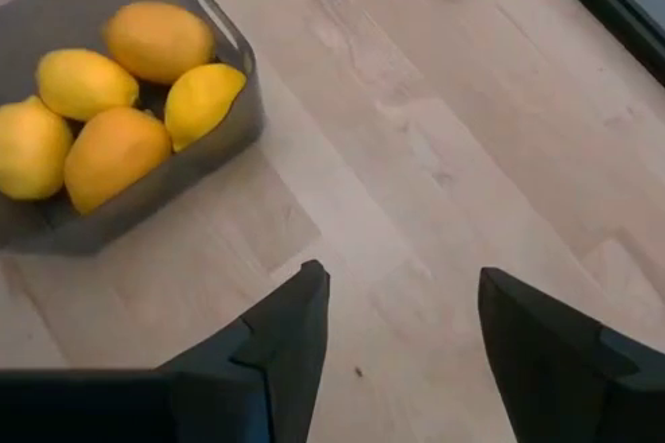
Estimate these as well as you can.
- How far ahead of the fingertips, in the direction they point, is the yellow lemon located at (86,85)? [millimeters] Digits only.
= 202
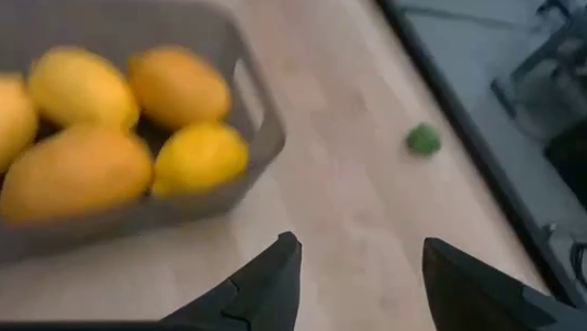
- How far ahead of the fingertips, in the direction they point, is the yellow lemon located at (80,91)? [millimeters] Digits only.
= 126
